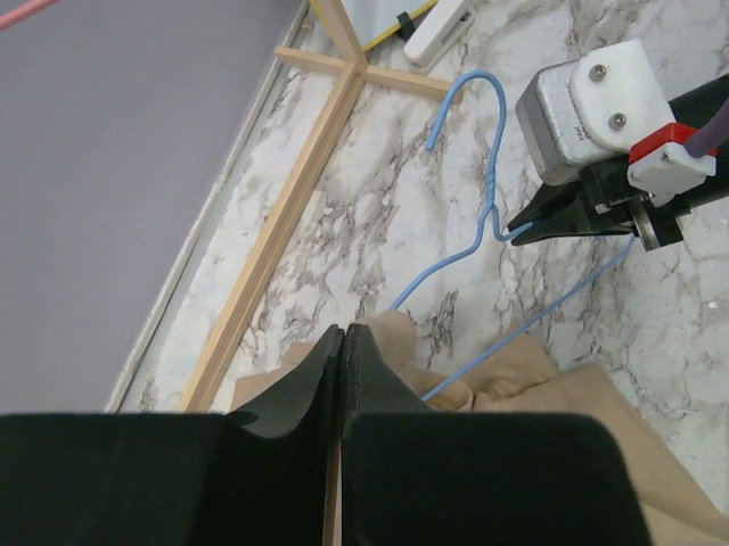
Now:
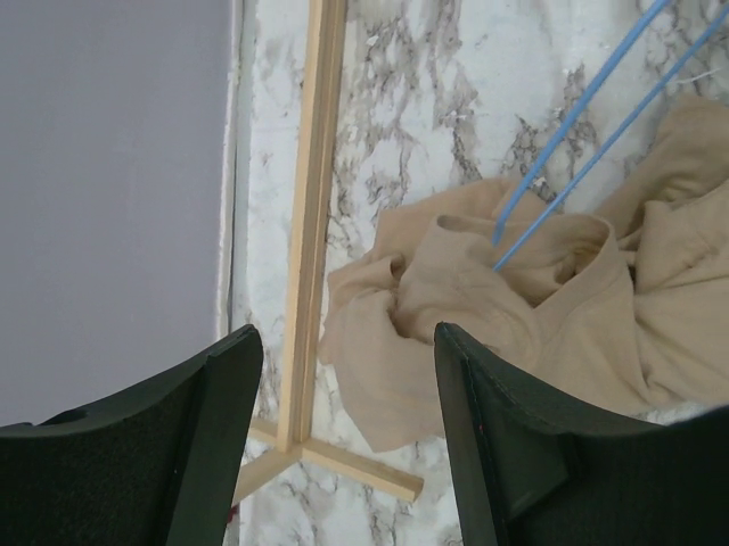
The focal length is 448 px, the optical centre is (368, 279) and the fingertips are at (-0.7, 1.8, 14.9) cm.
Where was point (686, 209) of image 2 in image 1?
[499, 402]
